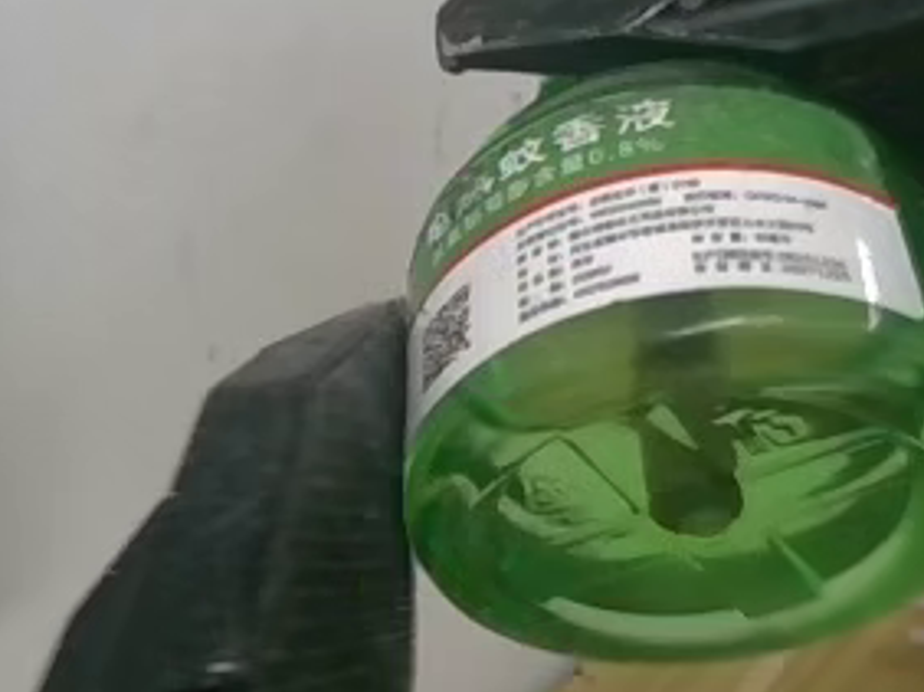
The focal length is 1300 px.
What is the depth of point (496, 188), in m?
0.095
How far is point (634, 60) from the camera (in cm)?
9.4
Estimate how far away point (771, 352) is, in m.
0.081
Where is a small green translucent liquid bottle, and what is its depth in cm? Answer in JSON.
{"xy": [699, 418], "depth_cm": 8.5}
